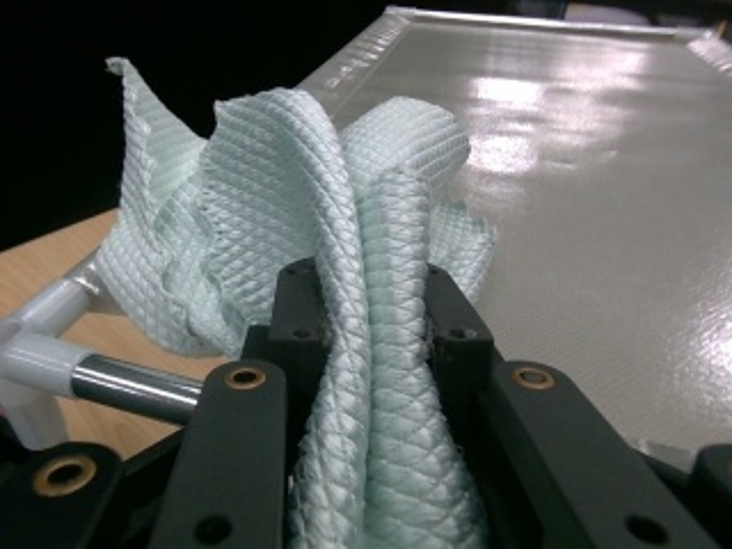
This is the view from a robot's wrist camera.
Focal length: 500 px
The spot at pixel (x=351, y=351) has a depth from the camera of 7.8 centimetres.
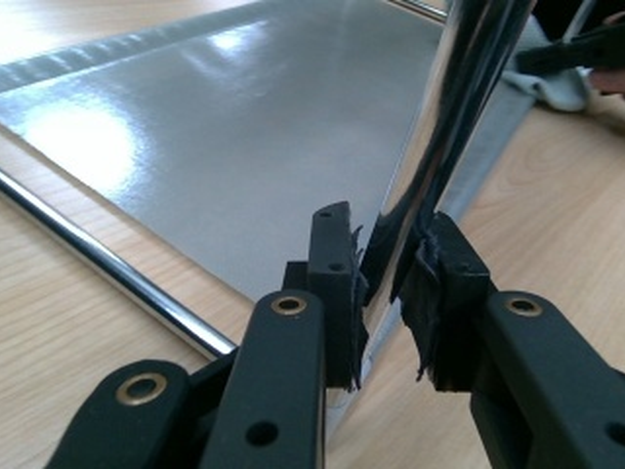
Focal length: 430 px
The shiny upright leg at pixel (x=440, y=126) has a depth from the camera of 7.2 centimetres.
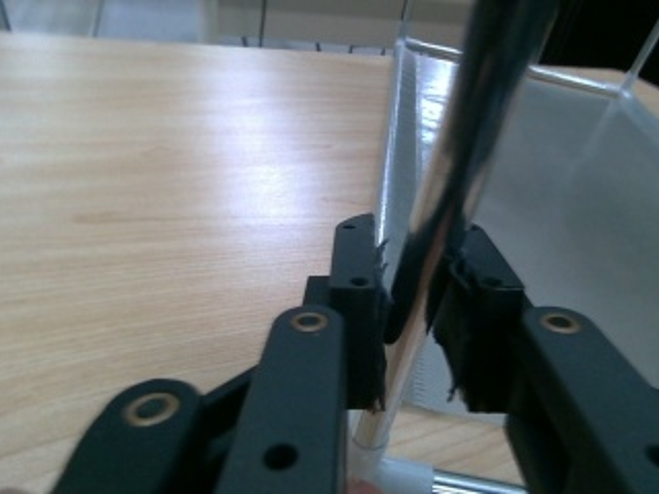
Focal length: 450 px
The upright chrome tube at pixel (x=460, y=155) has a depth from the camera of 6.6 centimetres.
